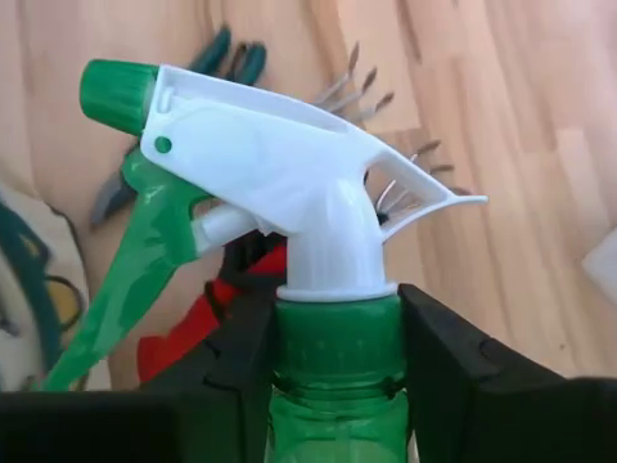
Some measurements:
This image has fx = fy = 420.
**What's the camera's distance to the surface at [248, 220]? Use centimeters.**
9.2 centimeters

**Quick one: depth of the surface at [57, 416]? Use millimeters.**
34 millimeters

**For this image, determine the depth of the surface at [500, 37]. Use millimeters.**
320 millimeters

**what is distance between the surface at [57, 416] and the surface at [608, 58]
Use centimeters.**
41.1 centimeters

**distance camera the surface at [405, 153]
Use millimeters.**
299 millimeters

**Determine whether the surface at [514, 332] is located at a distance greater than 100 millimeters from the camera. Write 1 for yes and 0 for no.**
1

